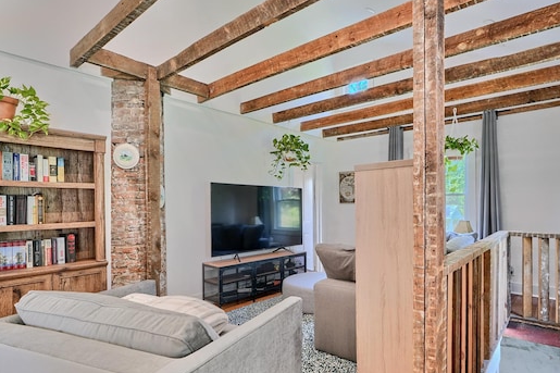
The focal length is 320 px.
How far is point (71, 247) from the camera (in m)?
3.014
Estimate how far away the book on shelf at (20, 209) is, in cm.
272.2
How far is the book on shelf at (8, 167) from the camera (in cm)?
260.5
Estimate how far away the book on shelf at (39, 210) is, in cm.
283.0
